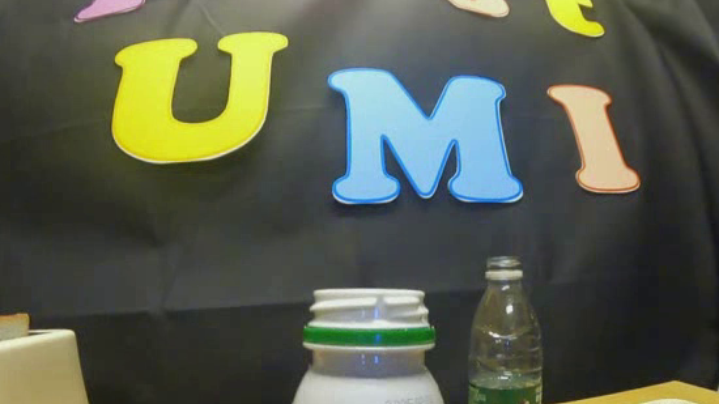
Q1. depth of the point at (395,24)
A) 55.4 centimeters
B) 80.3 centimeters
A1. B) 80.3 centimeters

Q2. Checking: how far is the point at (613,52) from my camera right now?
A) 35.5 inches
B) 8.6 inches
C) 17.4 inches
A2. A) 35.5 inches

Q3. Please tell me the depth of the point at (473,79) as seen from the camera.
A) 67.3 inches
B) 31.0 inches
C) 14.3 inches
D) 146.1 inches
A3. B) 31.0 inches

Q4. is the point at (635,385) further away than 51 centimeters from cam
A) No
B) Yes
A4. B) Yes

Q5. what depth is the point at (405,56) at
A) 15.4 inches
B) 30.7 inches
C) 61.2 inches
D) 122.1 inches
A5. B) 30.7 inches

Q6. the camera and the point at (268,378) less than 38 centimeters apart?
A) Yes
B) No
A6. B) No

